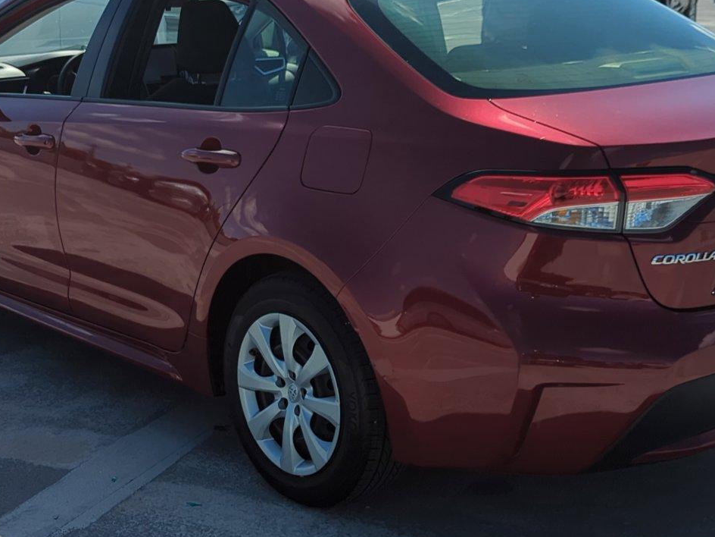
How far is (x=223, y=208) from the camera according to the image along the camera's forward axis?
3.65 metres

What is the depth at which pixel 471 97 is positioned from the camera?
10.7 feet

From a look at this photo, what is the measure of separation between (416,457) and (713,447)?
776 mm

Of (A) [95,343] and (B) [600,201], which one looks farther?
(A) [95,343]

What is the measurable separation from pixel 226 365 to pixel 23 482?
76 centimetres

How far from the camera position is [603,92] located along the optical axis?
11.0 ft

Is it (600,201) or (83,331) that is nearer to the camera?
(600,201)

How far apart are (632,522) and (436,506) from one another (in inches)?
22.7

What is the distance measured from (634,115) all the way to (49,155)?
2.20 metres

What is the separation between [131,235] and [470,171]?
1.43m

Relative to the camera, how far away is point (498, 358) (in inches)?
119

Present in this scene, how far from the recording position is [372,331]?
323 centimetres

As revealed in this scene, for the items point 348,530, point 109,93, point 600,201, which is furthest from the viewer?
point 109,93

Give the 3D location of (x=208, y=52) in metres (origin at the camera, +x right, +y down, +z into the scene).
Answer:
(-0.50, -0.73, 4.15)

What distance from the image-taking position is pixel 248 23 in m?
3.86

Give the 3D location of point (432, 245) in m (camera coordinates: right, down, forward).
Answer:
(0.19, -0.06, 3.09)

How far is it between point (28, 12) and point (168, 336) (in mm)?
1596

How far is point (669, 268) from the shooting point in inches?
117

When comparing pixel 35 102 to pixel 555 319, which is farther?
pixel 35 102

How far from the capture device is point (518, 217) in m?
2.98

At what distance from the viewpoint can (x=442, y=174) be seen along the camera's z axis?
10.2 ft

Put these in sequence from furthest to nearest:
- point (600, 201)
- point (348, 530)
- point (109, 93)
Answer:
point (109, 93) > point (348, 530) > point (600, 201)

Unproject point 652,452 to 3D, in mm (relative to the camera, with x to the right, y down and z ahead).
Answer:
(744, 464, 3087)
